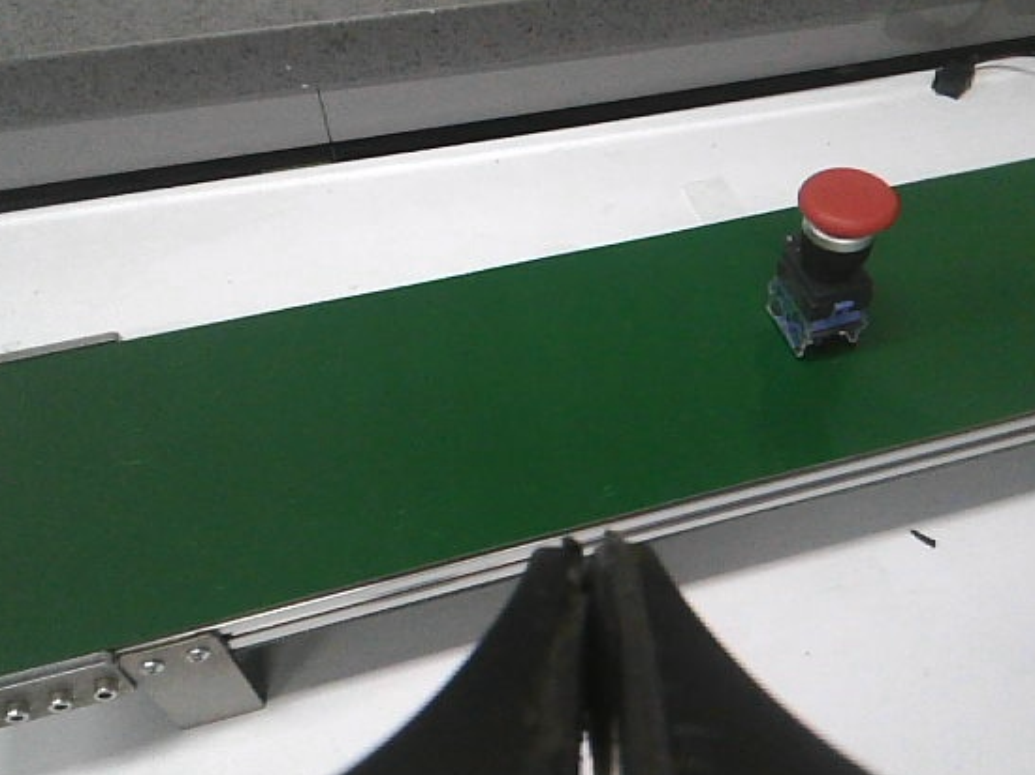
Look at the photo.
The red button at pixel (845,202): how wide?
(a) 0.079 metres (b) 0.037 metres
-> (b) 0.037 metres
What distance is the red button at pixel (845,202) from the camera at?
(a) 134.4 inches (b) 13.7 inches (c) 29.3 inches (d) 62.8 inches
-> (b) 13.7 inches
